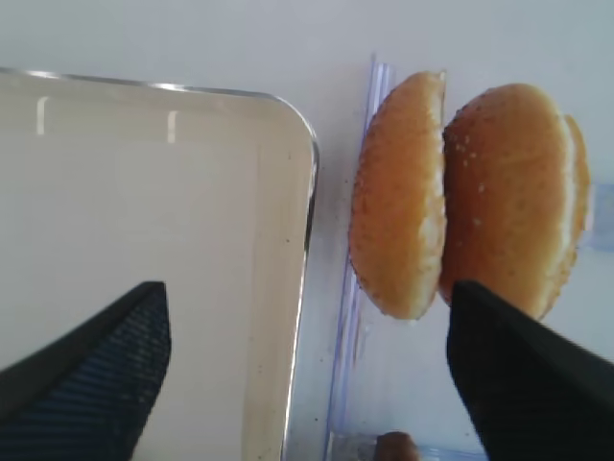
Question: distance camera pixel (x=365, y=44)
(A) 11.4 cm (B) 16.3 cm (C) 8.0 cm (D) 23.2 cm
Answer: D

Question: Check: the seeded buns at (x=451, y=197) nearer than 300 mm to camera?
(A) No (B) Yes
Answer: B

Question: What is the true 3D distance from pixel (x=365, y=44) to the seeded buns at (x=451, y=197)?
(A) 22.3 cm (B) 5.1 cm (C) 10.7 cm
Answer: C

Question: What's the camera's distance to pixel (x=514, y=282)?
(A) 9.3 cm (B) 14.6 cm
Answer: B

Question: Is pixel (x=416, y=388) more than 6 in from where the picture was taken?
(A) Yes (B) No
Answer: A

